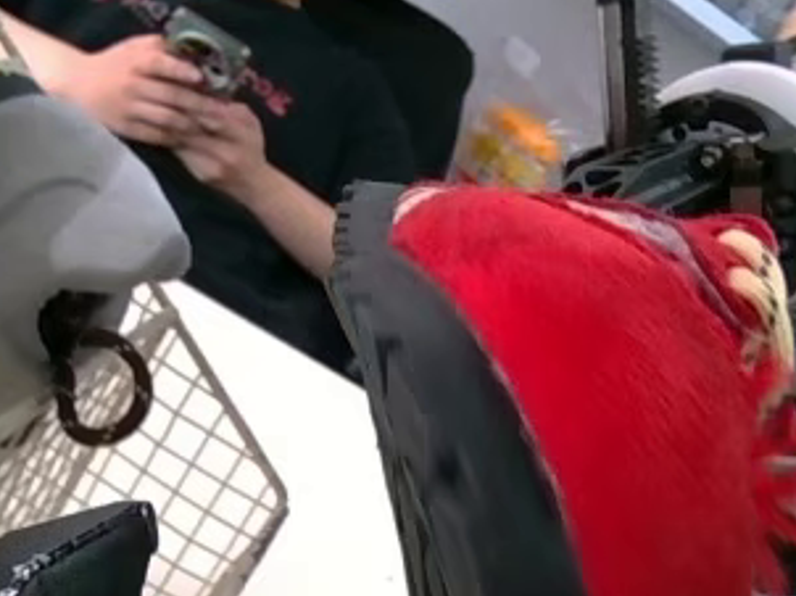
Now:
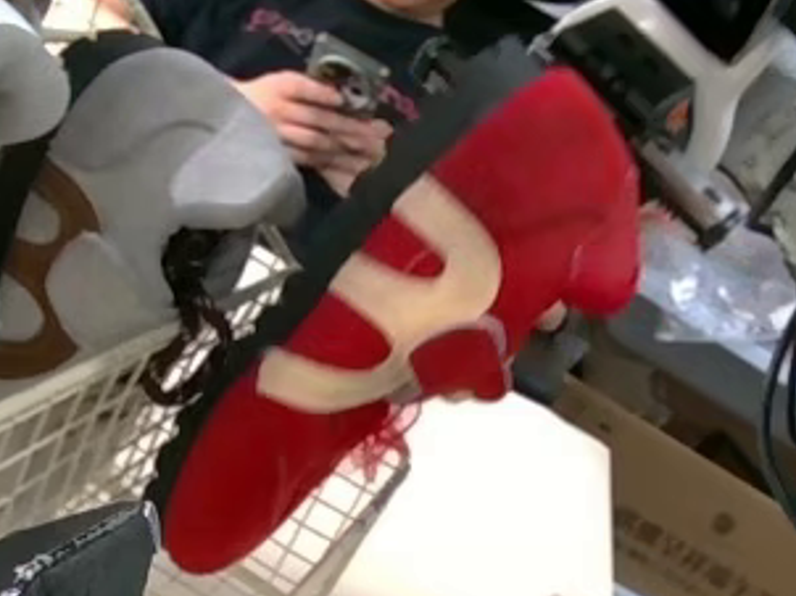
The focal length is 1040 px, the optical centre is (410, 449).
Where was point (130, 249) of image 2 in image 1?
[5, 314]
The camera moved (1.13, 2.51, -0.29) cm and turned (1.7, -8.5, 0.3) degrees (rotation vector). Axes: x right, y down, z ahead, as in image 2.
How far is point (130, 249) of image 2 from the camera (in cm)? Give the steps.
In image 1: (5, 314)
Lens distortion: small
Corrected for the turn = (5, 314) rotated by (-1.7, 8.5, -0.3) degrees = (175, 352)
Disparity in y = 352 - 249 = 103 px
Pixels from centre = 352 - 449 = -97 px
Depth = (focal length * move down - pixels from centre * move ahead) / disparity = (1040 * 2.51 - (-97) * (-0.29)) / 103 = (2610.4 - 28.13) / 103 = 2582.27 / 103 = 25.1 cm
